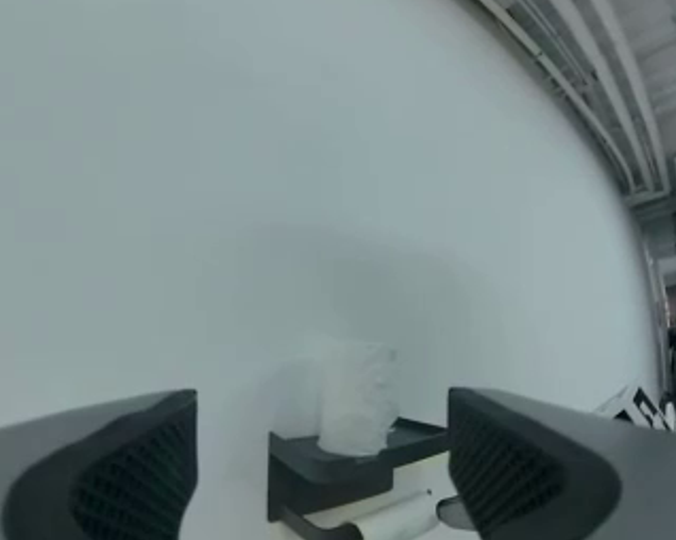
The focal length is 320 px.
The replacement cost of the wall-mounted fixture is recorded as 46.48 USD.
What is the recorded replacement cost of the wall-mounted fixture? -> 46.48 USD
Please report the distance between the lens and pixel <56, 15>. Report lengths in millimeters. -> 220
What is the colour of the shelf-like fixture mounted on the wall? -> Black
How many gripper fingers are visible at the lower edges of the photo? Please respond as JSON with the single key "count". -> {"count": 2}
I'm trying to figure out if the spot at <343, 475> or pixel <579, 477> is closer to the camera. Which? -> pixel <579, 477>
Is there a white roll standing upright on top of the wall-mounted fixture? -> Yes, there is.
